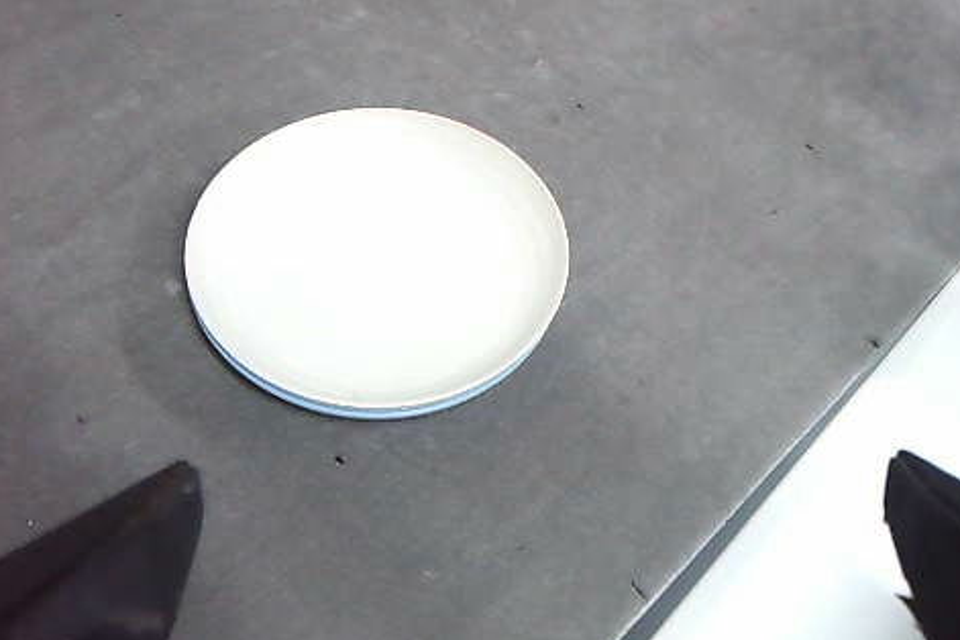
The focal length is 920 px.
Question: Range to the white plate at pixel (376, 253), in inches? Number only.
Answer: 20.4

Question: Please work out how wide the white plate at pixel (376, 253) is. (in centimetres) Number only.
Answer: 20.5

